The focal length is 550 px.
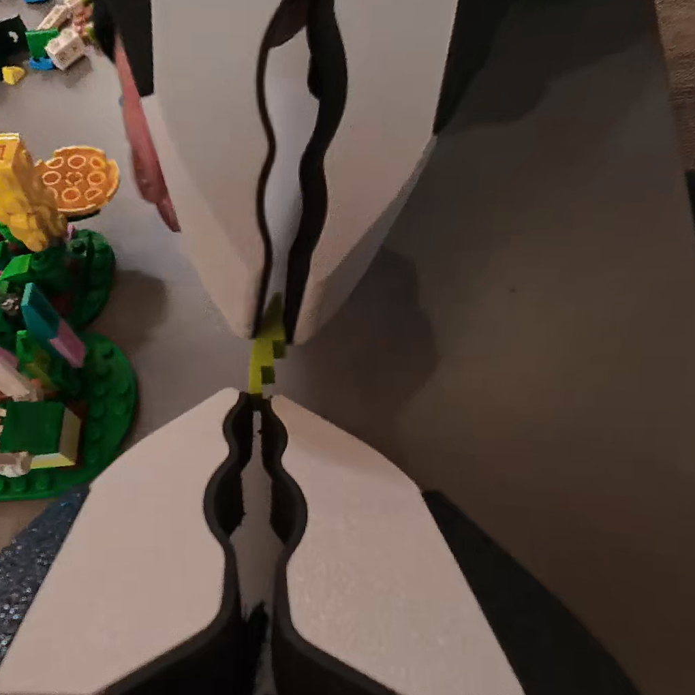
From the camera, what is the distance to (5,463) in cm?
13.7

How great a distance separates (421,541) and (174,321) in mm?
137

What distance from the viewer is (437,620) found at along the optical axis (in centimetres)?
7.1

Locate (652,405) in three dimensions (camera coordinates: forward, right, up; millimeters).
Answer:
(163, 81, -18)

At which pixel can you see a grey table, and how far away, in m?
[486, 353], 0.176 m

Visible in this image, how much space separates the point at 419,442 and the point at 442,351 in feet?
0.102

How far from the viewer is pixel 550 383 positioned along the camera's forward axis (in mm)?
169

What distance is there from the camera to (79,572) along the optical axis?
0.069 m

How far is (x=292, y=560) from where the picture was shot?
0.077m

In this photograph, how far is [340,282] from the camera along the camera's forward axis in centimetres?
13.8

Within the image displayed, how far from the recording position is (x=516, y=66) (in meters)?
0.242

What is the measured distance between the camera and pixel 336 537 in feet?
0.271

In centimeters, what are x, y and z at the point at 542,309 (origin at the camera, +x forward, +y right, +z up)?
(18.3, 5.7, 0.9)
